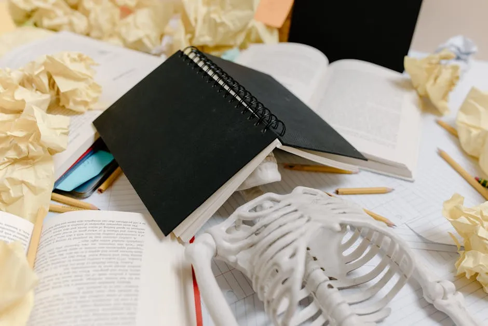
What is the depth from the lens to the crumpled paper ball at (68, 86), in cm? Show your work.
Opposite edges: (74, 52), (74, 112)
Physical span across the view: about 10.8 cm
Span in the image = 112 - 52 = 60 px
Focal length: about 390 px
Depth = focal length * physical span / span in the image = 390 * 10.8 / 60 = 70.2 cm
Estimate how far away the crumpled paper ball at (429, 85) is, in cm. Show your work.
Opposite edges: (443, 50), (443, 114)
Physical span across the view: about 14.0 cm
Span in the image = 114 - 50 = 64 px
Depth = focal length * physical span / span in the image = 390 * 14.0 / 64 = 85.3 cm
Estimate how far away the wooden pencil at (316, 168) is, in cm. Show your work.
Opposite edges: (283, 166), (356, 172)
Physical span across the view: about 12.8 cm
Span in the image = sqrt((356 - 283)^2 + (172 - 166)^2) = 73 px
Depth = focal length * physical span / span in the image = 390 * 12.8 / 73 = 68.4 cm
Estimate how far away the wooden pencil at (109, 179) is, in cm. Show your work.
Opposite edges: (98, 192), (121, 169)
Physical span across the view: about 5.3 cm
Span in the image = sqrt((121 - 98)^2 + (192 - 169)^2) = 33 px
Depth = focal length * physical span / span in the image = 390 * 5.3 / 33 = 62.6 cm
